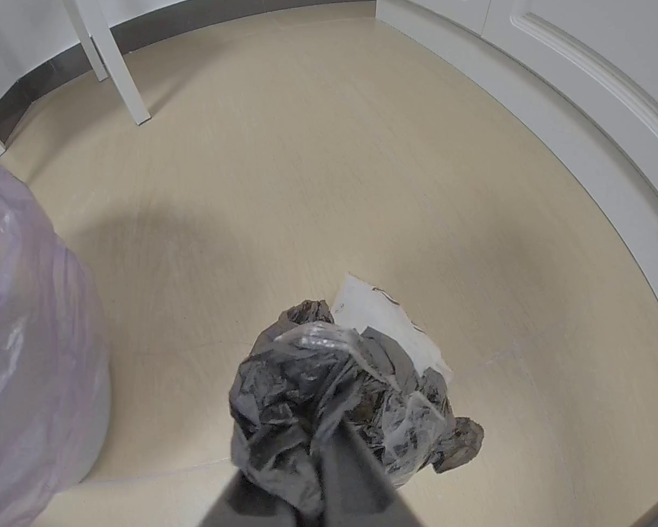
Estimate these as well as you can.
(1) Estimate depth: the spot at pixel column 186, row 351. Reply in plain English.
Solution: 213 millimeters, roughly.
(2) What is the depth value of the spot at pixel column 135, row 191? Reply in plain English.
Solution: About 301 millimeters from the camera.
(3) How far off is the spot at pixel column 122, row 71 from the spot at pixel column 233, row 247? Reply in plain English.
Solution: It's about 338 millimeters.
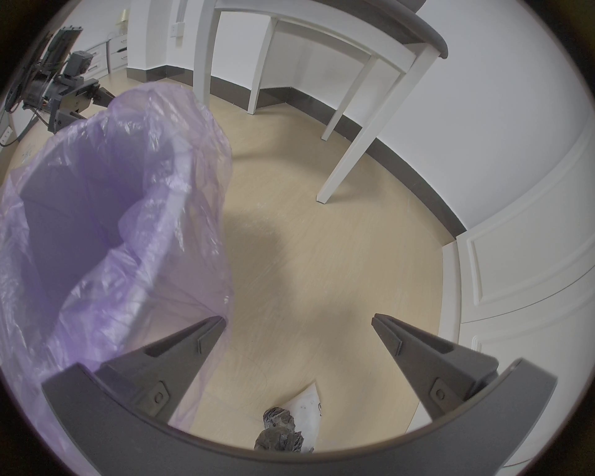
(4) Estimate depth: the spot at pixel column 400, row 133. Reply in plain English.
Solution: 561 millimeters, roughly.
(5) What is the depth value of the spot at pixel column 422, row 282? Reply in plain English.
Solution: About 449 millimeters from the camera.
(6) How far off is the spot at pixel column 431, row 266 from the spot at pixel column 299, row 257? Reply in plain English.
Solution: It's about 550 millimeters.
